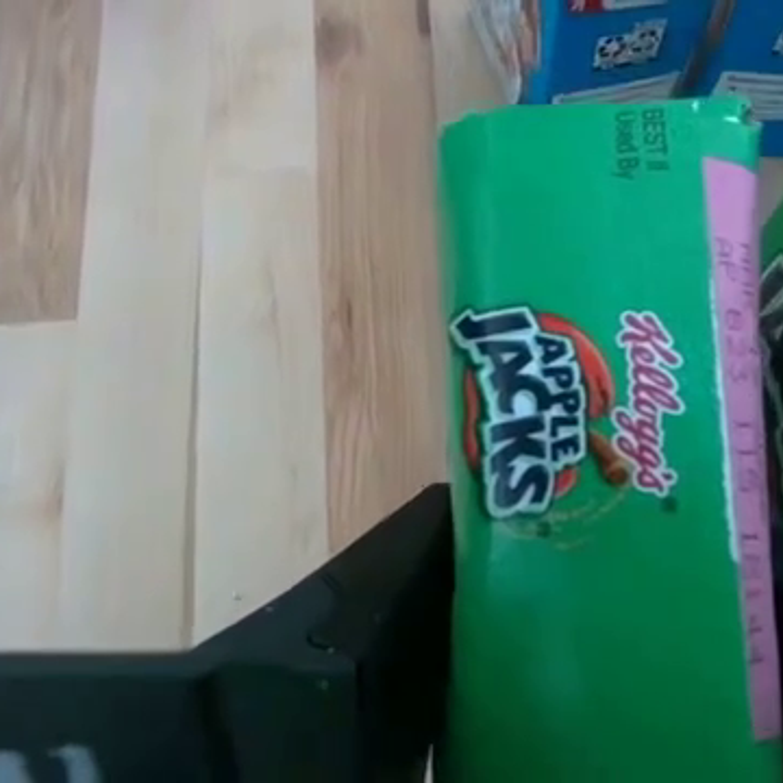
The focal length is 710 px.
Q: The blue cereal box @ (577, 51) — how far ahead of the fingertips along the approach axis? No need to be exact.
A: Approx. 93 millimeters.
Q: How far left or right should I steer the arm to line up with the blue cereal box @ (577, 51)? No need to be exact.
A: It comes to 8 millimeters right.
